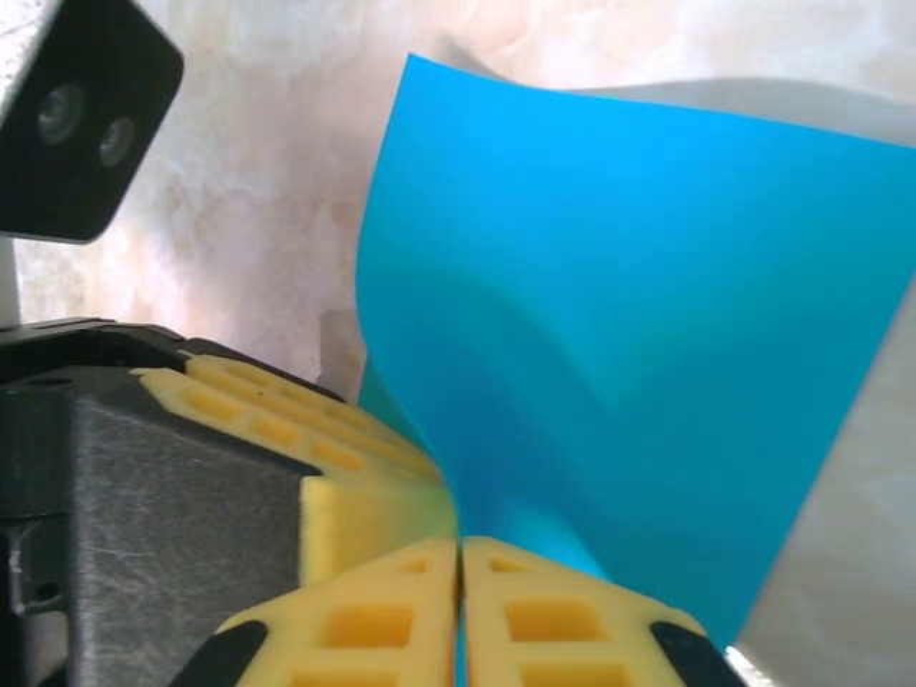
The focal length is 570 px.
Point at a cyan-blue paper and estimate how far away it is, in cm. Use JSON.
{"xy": [627, 304], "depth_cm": 9.5}
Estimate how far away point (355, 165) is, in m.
0.137
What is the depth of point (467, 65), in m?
0.113
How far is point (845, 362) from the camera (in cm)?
7.6
